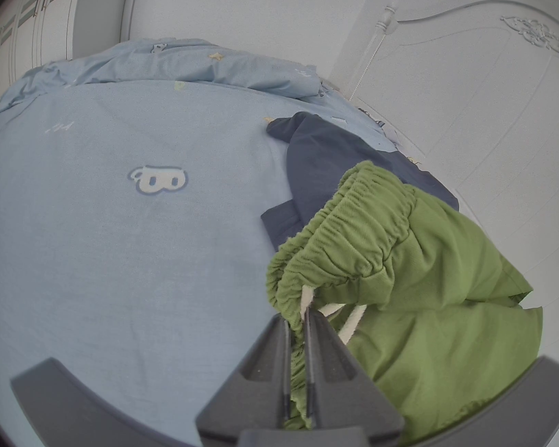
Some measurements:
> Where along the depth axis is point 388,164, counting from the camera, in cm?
It's about 24 cm away.
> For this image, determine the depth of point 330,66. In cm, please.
Maybe 103 cm.
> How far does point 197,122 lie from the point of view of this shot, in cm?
Roughly 20 cm from the viewpoint.
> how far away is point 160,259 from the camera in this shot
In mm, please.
100 mm.
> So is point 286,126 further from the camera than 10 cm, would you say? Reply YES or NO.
YES.
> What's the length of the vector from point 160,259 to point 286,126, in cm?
22 cm or so.
